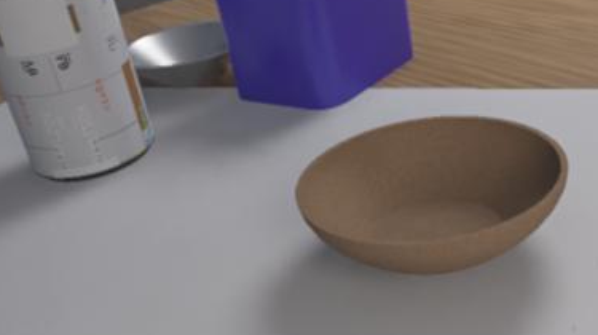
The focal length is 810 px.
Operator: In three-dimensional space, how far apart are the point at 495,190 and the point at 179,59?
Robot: 30.5cm
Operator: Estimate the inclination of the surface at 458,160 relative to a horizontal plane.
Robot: 46 deg
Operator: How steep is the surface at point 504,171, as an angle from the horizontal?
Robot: 45 deg
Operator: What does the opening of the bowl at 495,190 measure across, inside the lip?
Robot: 9.8cm
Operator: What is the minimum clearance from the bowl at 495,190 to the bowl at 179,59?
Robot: 18.5cm
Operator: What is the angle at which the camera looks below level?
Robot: 25 deg
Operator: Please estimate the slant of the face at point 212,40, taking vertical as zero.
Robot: 50 deg
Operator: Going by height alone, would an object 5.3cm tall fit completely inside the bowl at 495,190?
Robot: no
